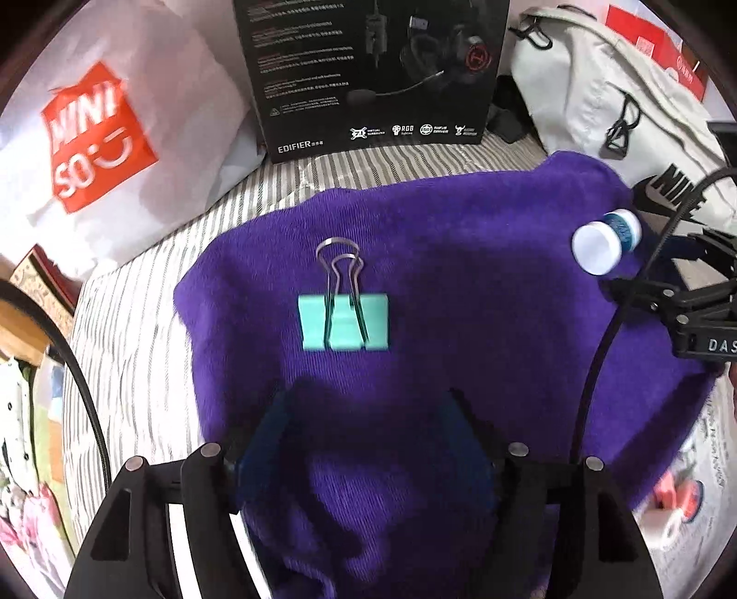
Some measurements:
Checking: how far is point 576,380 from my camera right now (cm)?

12.4 centimetres from the camera.

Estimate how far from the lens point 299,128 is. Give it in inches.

That's 7.6 inches.

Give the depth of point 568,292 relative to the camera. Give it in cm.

Its depth is about 14.9 centimetres.

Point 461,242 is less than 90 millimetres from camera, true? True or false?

false

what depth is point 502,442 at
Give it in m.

It's 0.074 metres away.

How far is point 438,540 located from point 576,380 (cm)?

Straight line: 11.2 centimetres.

